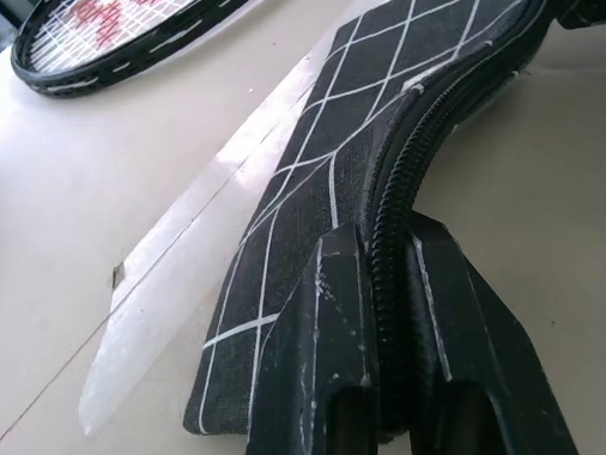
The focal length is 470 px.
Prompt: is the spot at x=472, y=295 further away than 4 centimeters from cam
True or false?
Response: true

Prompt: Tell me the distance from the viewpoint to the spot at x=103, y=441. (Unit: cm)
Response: 17.9 centimeters

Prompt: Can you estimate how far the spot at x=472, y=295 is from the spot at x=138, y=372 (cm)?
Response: 16.0 centimeters

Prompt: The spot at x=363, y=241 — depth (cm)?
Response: 7.7 centimeters

